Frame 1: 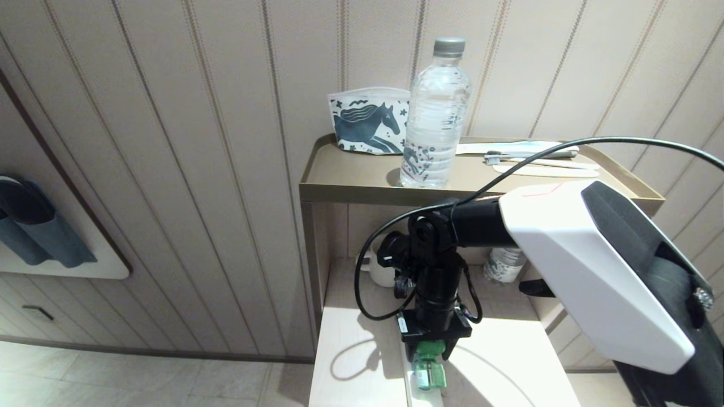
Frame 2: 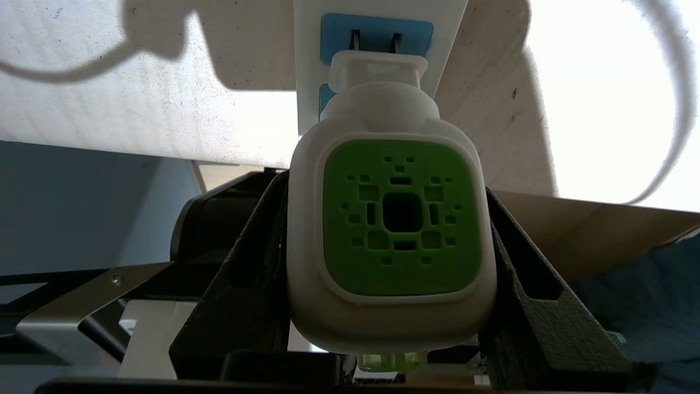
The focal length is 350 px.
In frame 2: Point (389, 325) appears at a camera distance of 7.6 cm.
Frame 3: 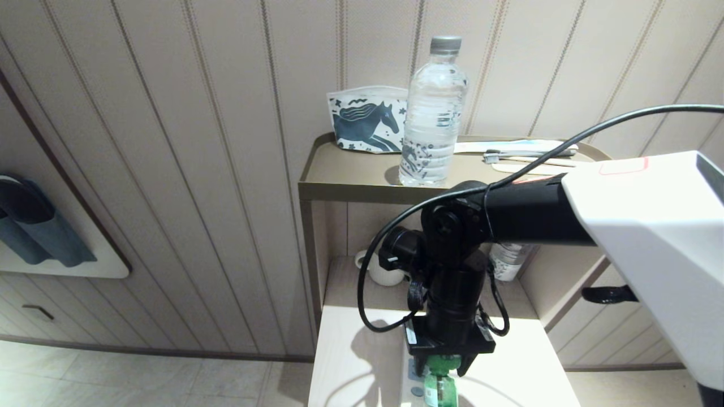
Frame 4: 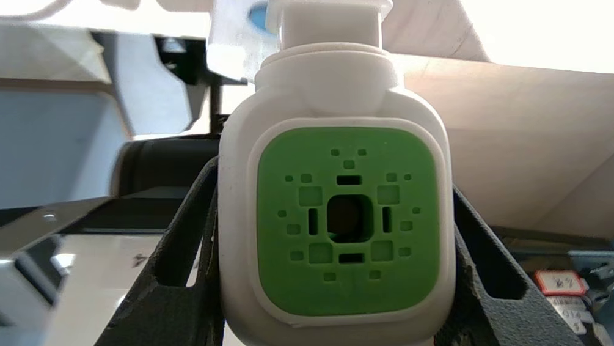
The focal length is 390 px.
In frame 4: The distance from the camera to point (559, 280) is 46.9 cm.
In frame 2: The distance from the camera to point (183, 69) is 15.9 cm.
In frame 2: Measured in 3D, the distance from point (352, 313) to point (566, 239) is 181.1 cm.
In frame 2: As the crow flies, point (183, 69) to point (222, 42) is 2.6 cm.
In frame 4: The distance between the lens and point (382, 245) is 9.2 cm.
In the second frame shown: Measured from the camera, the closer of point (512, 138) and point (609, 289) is point (512, 138).
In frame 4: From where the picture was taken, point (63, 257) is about 32.1 cm away.
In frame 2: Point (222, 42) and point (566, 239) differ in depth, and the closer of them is point (222, 42).
